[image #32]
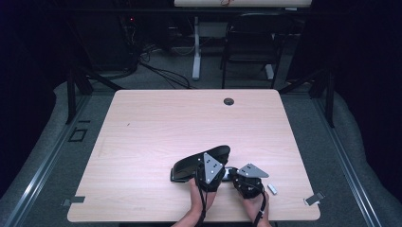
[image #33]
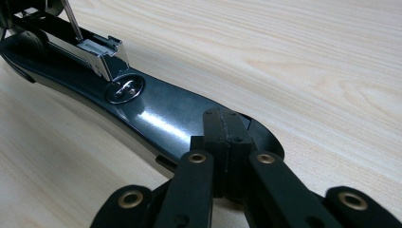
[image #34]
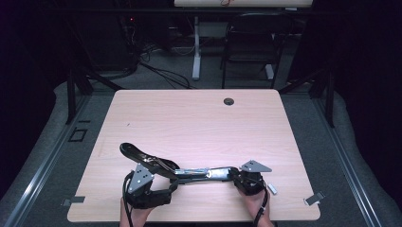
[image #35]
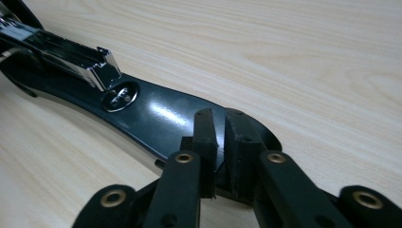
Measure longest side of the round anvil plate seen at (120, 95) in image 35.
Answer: 25mm
